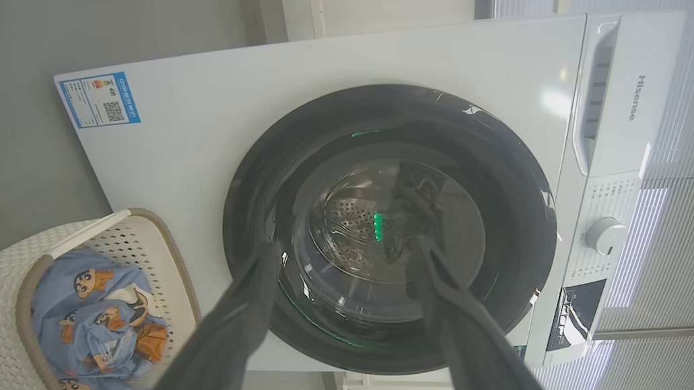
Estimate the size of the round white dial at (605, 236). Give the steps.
Real size ≈ 5.1 cm
Edge pixels: (597, 251), (616, 219)
Size in the image = √((616 − 597)² + (251 − 219)²) = 37 px
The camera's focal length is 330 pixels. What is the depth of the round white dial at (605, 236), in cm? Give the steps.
Distance = focal length × real size ÷ size in the image = 330 × 5.1 ÷ 37 = 45.5 cm
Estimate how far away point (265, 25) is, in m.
0.88
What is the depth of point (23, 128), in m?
0.41
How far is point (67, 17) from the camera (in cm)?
47.2
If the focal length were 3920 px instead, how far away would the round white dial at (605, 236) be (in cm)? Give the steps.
Distance = focal length × real size ÷ size in the image = 3920 × 5.1 ÷ 37 = 540.3 cm
